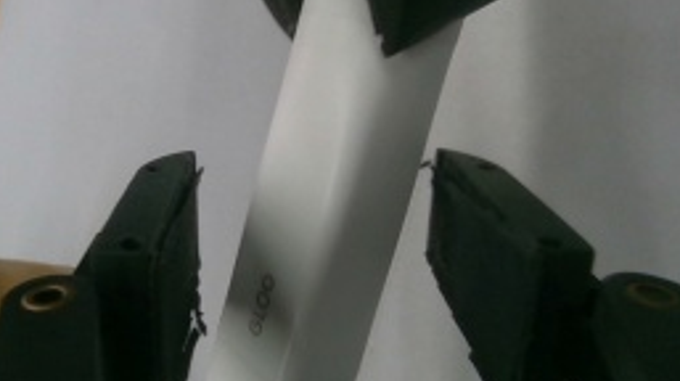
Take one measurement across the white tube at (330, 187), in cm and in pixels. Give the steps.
True size ≈ 2.3 cm
Edge pixels: (259, 169), (405, 207)
Size in the image = √((405 - 259)² + (207 - 169)²) = 151 px
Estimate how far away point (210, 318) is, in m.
0.20
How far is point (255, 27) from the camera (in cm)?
22.4
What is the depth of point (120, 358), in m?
0.07
